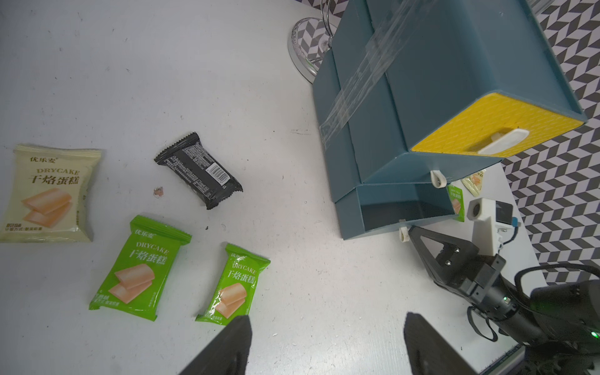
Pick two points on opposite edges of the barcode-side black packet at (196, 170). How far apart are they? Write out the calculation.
True size ≈ 8.7 cm
Edges: (172, 143), (222, 201)
Apparent size = √((222 - 172)² + (201 - 143)²) = 77 px
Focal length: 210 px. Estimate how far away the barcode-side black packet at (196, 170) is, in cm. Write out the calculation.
Depth = focal length × true size / apparent size = 210 × 8.7 / 77 = 23.7 cm
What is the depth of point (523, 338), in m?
0.27
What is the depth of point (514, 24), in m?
0.19
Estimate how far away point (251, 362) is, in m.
0.23
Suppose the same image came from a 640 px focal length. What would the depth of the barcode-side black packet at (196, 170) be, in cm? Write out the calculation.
Depth = focal length × true size / apparent size = 640 × 8.7 / 77 = 72.3 cm
